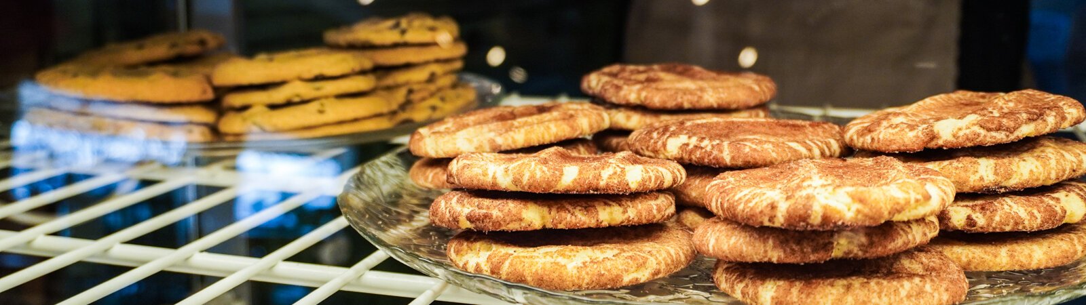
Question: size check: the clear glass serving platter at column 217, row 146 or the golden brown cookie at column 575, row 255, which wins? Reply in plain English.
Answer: In the comparison of the clear glass serving platter at column 217, row 146 and the golden brown cookie at column 575, row 255, the larger is the clear glass serving platter.

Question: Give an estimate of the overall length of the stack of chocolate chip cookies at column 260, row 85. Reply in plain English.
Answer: The overall length of the stack of chocolate chip cookies at column 260, row 85 works out to 0.251 m.

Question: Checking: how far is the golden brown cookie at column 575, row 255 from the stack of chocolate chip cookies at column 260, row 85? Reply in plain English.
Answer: The distance from the golden brown cookie at column 575, row 255 to the stack of chocolate chip cookies at column 260, row 85 is 0.353 m.

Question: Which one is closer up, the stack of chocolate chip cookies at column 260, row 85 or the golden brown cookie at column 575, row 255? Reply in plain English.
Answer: The stack of chocolate chip cookies at column 260, row 85 and the golden brown cookie at column 575, row 255 differ in depth, and the closer of them is the golden brown cookie.

